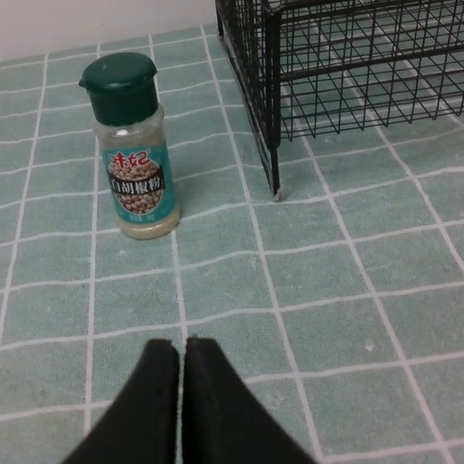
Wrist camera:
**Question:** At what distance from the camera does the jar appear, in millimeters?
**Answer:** 281 mm.

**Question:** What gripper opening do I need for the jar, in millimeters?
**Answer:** 35 mm.

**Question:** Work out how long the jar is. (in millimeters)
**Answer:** 105 mm.

